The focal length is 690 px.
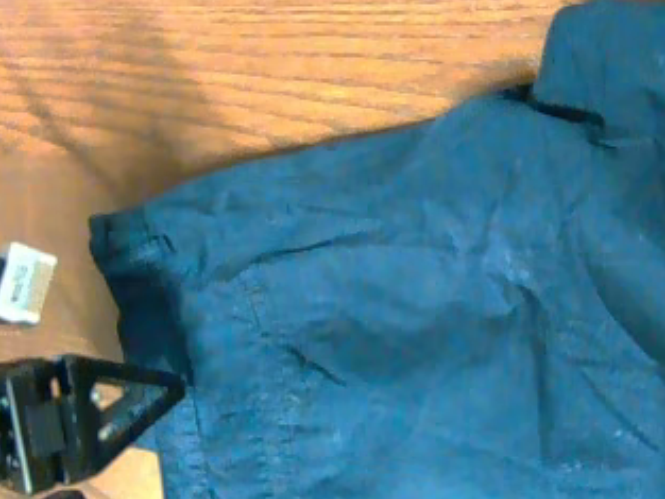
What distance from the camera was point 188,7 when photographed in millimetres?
483

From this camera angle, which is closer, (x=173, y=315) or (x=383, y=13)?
(x=383, y=13)

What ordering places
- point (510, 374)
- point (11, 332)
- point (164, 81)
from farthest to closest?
point (11, 332) → point (164, 81) → point (510, 374)

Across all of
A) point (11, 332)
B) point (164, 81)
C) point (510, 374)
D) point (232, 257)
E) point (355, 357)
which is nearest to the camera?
point (510, 374)

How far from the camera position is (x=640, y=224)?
0.324 m

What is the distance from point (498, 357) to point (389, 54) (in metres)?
0.188

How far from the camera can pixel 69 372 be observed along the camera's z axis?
0.378m

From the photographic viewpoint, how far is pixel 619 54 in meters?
0.329

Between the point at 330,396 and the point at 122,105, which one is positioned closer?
the point at 330,396

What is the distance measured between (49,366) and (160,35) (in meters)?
0.236

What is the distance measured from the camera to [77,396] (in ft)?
1.218

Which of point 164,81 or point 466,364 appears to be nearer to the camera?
point 466,364

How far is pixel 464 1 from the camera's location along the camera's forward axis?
39.1 centimetres

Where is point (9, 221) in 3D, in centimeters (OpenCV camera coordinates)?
(-23.9, -1.9, 55.7)

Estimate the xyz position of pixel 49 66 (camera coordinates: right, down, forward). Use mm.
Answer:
(-202, -132, 541)

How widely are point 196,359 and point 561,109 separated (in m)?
0.274

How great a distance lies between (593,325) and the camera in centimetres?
33.7

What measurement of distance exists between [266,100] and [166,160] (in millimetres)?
85

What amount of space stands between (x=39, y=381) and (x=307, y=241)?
15.9 centimetres

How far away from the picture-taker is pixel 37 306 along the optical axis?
0.396 metres

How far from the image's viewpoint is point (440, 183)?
0.376 metres

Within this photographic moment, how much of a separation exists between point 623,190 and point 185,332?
286 mm

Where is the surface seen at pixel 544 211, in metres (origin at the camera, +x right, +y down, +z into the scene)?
(0.110, -0.020, 0.347)
